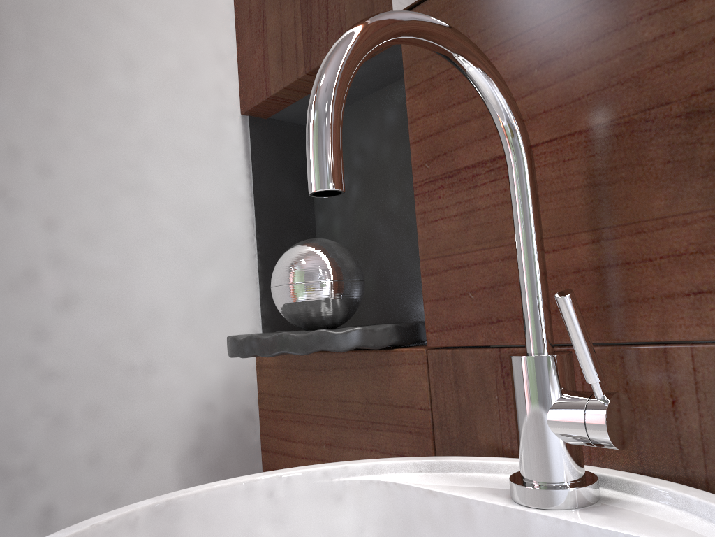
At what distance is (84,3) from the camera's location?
722 millimetres

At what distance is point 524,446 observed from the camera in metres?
0.41

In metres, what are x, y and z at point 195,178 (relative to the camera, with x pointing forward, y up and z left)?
(0.79, 0.11, 0.21)

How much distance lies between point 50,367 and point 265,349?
0.80ft

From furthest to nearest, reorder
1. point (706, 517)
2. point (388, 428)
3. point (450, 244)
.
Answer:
point (388, 428) → point (450, 244) → point (706, 517)

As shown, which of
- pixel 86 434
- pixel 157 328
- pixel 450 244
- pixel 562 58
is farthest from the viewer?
pixel 157 328

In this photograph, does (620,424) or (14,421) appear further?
(14,421)

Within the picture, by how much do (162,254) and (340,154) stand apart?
487 millimetres

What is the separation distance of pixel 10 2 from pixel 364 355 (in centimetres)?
54

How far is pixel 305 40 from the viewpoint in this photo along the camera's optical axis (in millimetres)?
719

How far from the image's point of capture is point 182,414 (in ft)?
2.43

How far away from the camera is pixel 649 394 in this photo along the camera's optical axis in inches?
16.2

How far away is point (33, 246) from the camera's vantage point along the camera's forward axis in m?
0.66

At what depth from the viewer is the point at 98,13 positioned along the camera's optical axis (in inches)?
28.8

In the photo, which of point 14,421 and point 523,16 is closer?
point 523,16

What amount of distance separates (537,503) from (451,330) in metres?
0.18

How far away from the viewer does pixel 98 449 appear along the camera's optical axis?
26.6 inches

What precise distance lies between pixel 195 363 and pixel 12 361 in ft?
0.66

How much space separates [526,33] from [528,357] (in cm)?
26

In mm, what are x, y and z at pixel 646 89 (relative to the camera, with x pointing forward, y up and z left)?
(411, 118, -192)

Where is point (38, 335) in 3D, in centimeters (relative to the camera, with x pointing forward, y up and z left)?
(65, -7, 34)

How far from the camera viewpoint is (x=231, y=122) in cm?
83

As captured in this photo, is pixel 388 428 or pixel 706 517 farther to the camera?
pixel 388 428
